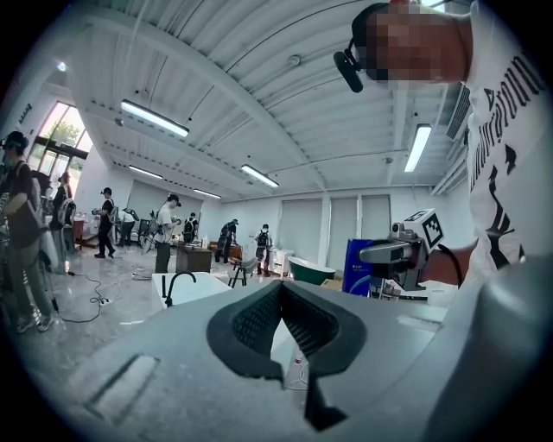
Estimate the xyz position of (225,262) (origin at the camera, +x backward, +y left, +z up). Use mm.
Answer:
(-4356, 1874, -1585)

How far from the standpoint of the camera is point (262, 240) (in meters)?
3.97

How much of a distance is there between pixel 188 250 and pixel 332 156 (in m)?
3.37

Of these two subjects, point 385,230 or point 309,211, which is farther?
point 309,211

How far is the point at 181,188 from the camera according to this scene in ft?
15.28

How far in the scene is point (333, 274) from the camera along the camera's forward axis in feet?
9.08

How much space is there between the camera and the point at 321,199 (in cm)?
409.4

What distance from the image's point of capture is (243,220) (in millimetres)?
5614

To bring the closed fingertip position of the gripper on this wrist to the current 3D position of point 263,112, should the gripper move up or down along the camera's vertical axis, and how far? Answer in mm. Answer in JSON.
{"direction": "up", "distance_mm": 1536}

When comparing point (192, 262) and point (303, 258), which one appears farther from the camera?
point (303, 258)

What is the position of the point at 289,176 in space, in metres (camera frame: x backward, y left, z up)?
(-3.638, -0.333, 1.218)

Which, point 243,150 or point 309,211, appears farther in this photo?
point 309,211

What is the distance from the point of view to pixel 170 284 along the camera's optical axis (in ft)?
2.55

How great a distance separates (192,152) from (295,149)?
2.30m

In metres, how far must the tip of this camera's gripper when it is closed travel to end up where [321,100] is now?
2.04

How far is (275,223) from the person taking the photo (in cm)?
477.4

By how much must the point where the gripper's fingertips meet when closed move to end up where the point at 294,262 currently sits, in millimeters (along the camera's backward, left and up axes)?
(-3211, -411, -1113)

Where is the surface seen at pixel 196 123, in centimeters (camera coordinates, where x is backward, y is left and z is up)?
(-179.6, 145.7, 169.8)

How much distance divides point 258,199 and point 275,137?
3630 mm

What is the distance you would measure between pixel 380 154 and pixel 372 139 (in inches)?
19.83

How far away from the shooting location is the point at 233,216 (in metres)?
5.75

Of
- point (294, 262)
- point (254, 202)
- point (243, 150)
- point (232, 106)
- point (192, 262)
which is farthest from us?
point (254, 202)

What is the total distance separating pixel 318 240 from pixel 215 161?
3696mm

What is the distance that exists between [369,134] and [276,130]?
1.49 meters

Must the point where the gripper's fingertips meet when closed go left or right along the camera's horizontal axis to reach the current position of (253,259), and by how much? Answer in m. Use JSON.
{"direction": "left", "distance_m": 0.491}

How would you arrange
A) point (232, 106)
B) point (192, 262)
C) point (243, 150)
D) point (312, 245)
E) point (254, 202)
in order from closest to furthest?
point (232, 106)
point (192, 262)
point (243, 150)
point (312, 245)
point (254, 202)

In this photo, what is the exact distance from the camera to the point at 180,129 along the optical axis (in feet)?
4.94
